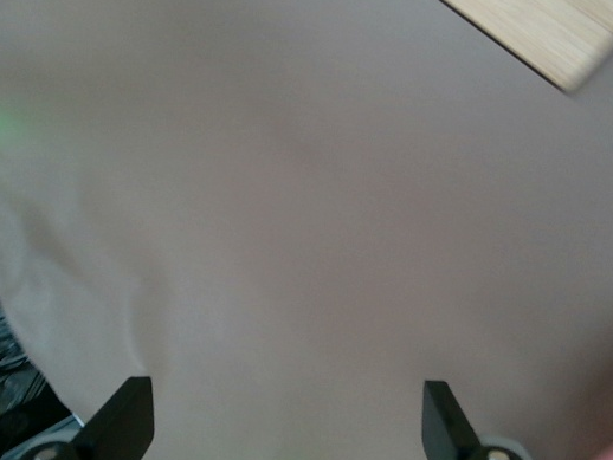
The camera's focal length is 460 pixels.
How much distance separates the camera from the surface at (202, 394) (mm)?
674 millimetres or so.
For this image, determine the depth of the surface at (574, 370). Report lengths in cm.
I'd estimate 43.3 centimetres.
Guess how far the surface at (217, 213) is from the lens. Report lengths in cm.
The camera is 60.3 centimetres from the surface at (217, 213).
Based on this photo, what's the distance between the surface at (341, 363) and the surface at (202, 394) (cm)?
approx 23.9 centimetres
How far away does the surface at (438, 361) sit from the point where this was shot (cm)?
I'd say 49.6 centimetres.
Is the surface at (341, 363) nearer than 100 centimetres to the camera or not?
Yes
